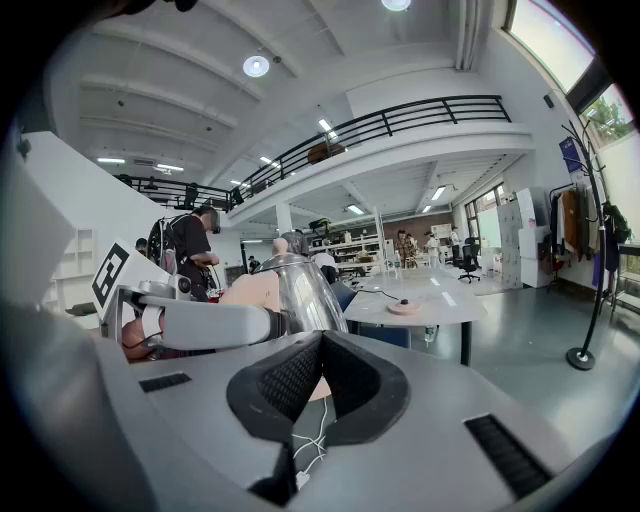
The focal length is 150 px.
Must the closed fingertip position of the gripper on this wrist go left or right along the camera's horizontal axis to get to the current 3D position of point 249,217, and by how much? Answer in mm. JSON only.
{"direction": "left", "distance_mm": 2081}

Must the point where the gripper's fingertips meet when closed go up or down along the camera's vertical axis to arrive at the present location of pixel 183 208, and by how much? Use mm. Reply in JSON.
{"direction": "up", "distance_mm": 1469}

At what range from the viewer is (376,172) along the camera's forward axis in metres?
2.534

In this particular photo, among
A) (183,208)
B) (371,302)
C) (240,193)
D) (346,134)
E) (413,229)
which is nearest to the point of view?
(371,302)

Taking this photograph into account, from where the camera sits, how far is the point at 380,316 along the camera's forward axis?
61.6 centimetres

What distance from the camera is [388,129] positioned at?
7.579 ft

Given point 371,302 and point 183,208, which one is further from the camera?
point 183,208

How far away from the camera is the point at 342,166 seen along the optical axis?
264.7 cm

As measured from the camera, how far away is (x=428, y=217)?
5.337m

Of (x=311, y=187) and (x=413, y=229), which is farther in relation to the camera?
(x=413, y=229)

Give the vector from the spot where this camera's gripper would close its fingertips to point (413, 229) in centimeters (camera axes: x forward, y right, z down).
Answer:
(552.0, 378.0, -111.3)

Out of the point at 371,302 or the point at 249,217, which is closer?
the point at 371,302

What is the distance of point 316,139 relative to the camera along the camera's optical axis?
301.3 cm

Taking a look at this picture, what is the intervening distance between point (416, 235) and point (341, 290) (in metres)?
5.950

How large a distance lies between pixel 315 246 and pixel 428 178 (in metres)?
3.385

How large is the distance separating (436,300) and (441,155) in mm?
2673

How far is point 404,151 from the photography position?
2.112 m

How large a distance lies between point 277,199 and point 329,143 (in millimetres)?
1764

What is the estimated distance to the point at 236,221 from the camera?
4.355 m

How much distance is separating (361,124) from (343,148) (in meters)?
0.721

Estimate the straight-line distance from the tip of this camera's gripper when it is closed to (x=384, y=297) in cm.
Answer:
87.4

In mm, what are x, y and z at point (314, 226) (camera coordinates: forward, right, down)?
(3181, -156, -613)

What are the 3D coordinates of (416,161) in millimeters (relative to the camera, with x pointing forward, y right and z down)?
(2123, 1642, -1628)

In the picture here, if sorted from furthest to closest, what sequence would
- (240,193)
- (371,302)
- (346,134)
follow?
(240,193), (346,134), (371,302)

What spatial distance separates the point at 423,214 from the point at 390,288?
598.7 centimetres

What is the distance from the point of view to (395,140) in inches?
82.15

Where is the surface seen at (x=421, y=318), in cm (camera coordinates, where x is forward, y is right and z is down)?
(51.6, 39.9, 25.4)
